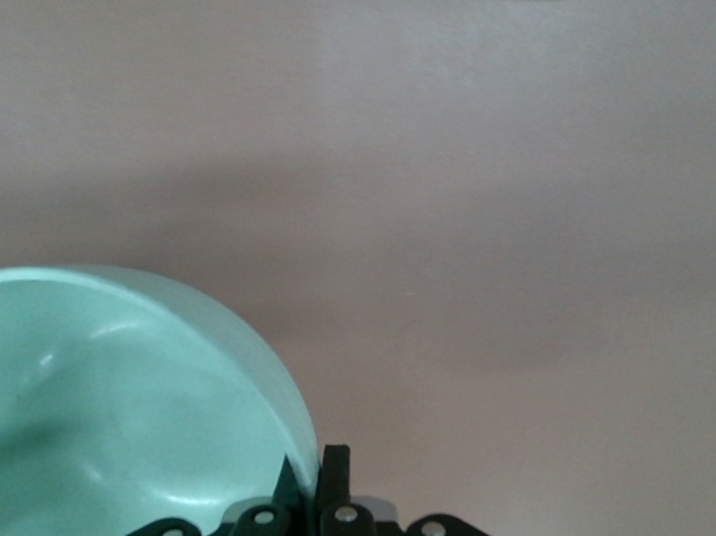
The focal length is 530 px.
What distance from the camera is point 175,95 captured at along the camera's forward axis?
0.34 metres

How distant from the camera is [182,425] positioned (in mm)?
186

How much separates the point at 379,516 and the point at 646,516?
0.42 metres

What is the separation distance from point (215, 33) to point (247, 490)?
272 millimetres

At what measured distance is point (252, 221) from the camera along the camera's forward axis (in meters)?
0.36

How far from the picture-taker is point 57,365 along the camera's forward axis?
0.17 m

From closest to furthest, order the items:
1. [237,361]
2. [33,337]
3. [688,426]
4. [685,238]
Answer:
[237,361], [33,337], [685,238], [688,426]

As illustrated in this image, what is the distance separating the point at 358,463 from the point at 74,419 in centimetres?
28.0

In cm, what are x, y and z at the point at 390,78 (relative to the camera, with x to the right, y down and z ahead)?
(2.1, -12.1, 33.9)

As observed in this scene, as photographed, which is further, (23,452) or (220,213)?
(220,213)

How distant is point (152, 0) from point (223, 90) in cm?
6.5

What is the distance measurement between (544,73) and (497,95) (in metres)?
0.03

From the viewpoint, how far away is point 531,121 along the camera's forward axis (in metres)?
0.35

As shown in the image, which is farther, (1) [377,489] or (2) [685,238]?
(1) [377,489]

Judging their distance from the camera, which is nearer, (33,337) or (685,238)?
(33,337)

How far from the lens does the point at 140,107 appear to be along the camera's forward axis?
33.9 centimetres

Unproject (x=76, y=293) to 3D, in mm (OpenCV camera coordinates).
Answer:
(-85, 8, 157)

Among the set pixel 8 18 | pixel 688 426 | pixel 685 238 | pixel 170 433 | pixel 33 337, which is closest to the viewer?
pixel 33 337

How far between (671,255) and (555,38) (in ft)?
0.58

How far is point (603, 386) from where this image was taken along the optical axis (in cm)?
40.6

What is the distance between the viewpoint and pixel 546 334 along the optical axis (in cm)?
39.2

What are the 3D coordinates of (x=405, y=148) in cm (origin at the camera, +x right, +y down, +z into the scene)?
(3.1, -7.9, 35.1)

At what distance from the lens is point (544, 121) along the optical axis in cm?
34.9
